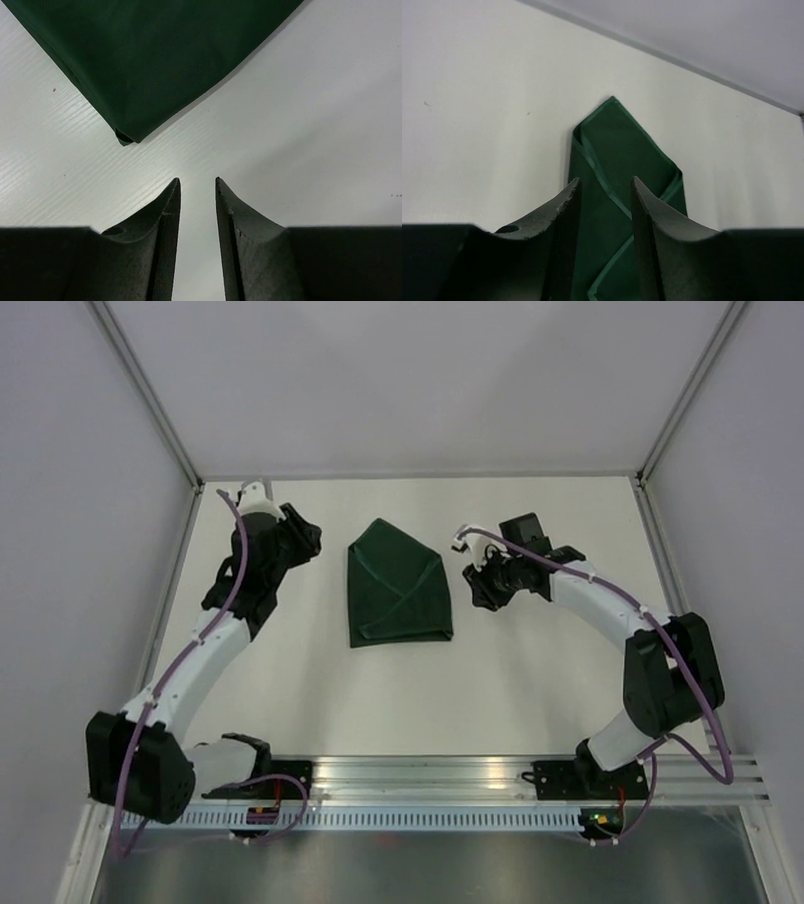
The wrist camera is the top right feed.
> Measure the sideways offset of the napkin seen at (622, 150) from the jaws.
Right: 29 mm
> Along the gripper's pointing direction, how far is the fingertip plane from the napkin seen at (622, 150)?
Approximately 194 mm
